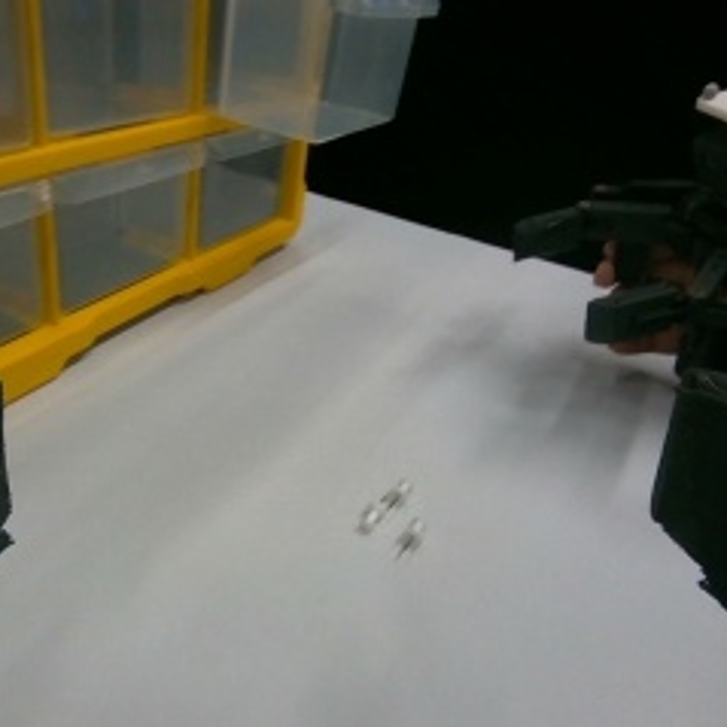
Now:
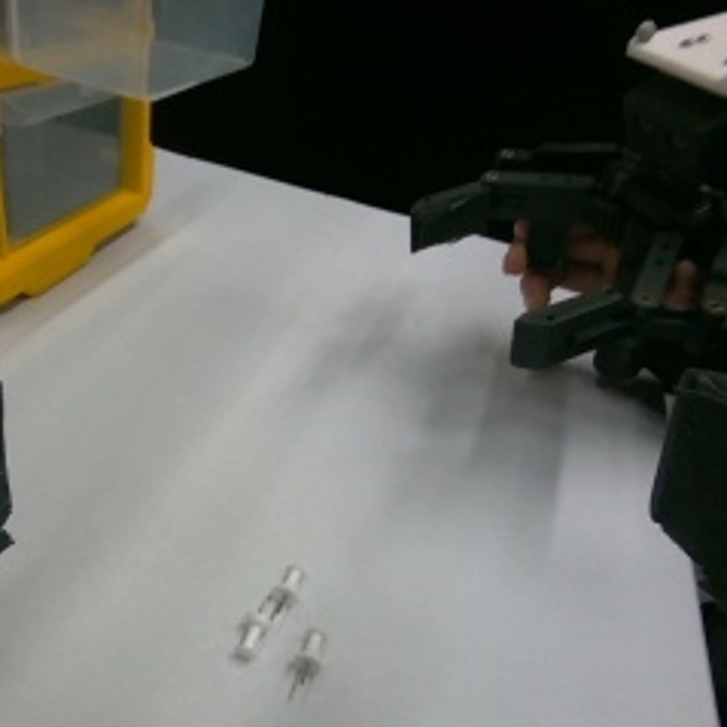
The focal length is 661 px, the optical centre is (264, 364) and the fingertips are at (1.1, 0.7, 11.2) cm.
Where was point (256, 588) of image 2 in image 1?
[375, 492]
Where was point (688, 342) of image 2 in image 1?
out of view
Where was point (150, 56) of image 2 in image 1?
[315, 111]
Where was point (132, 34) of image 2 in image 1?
[300, 96]
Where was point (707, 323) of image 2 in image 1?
out of view
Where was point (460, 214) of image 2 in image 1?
[556, 232]
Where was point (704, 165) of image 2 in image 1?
out of view
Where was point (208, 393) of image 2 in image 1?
[341, 367]
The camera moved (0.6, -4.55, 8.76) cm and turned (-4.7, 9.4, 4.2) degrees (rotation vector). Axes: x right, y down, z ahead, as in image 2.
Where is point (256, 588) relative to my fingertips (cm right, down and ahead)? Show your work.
Same point in image 1: (375, 492)
Lens distortion: small
With the camera's turn undone = (375, 492) rotated by (4.7, -9.4, -4.2) degrees = (272, 431)
Shift in y = 431 − 588 = -157 px
Pixels from centre = 431 − 364 = 67 px
Depth = (focal length × move down − pixels from centre × move ahead) / shift = (661 × (-4.55) − 67 × 8.76) / (-157) = (-3007.55 − 586.92) / (-157) = -3594.47 / (-157) = 22.9 cm
Right of the camera = (x − centre x) × depth / focal length = (256 − 264) × 22.9 / 661 = -0.3 cm
Down from the camera = (y − centre y) × depth / focal length = (588 − 364) × 22.9 / 661 = 7.8 cm
Offset = (right, down, depth) − fingertips = (-0.3, 7.8, 22.9) − (1.1, 0.7, 11.2) = (-1.4, 7.1, 11.7) cm
Between the fingers? no
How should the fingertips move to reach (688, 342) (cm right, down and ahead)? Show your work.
Same point in image 1: out of view, so can't triangulate
Depth by eye ≈ 23.8 cm
Right of the camera = (x − centre x) × depth / focal length = (688 − 264) × 23.8 / 661 = 15.3 cm
Down from the camera = (y − centre y) × depth / focal length = (342 − 364) × 23.8 / 661 = -0.8 cm
Offset = (right, down, depth) − fingertips = (15.3, -0.8, 23.8) − (1.1, 0.7, 11.2) = (14.2, -1.5, 12.6) cm
Between the fingers? no
